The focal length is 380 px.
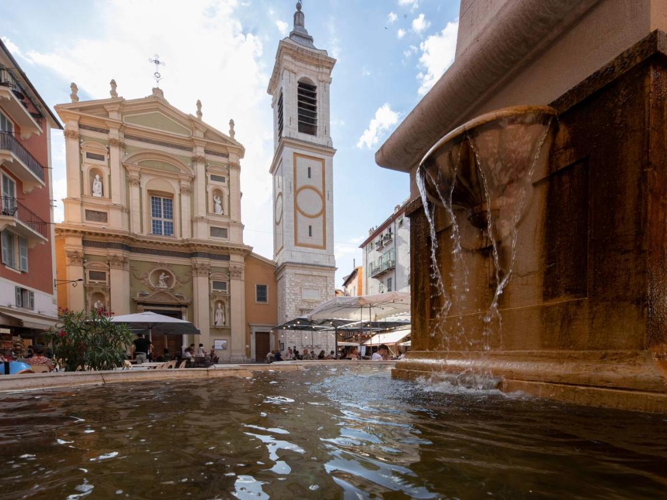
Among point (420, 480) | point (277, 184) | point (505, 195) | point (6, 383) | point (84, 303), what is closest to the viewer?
point (420, 480)

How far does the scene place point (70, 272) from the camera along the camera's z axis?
21945mm

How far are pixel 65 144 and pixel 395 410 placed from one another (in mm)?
27641

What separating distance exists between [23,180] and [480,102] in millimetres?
18089

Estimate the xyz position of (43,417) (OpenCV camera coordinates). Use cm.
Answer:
(-199, 114, 263)

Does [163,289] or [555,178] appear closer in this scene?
[555,178]

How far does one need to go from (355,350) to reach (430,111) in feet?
33.3

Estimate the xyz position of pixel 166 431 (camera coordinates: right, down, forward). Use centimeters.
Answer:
(-92, 99, 210)

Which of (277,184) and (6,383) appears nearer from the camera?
(6,383)

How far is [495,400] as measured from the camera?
2.59 meters

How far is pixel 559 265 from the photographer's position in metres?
2.79

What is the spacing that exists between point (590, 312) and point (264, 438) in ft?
7.00

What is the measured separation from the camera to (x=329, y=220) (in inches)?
1167

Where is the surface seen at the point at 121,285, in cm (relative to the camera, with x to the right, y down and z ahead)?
(-1259, 212, 2274)

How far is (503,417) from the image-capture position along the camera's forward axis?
83.3 inches

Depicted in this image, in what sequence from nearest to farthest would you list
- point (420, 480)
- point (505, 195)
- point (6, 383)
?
point (420, 480) < point (505, 195) < point (6, 383)

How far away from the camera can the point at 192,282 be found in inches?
994

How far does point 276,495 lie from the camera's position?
1.20 metres

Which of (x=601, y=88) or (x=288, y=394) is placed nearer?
(x=601, y=88)

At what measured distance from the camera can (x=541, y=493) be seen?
1.14 m

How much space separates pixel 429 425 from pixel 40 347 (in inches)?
464

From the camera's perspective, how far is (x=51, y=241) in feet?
57.4

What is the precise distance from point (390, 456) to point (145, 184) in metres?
27.6
